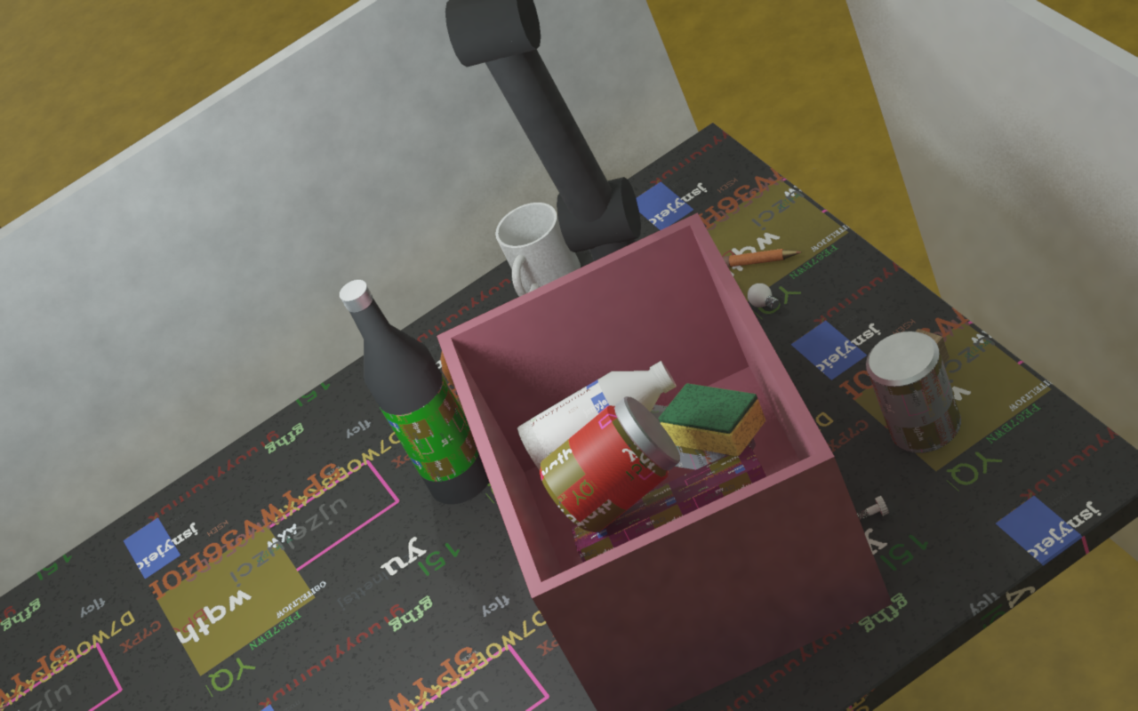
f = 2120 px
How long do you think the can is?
0.13 m
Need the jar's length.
0.13 m
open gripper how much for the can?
0.07 m
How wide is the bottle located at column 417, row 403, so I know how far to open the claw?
0.07 m
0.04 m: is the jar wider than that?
yes
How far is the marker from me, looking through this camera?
2.44 m
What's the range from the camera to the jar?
1.97 m
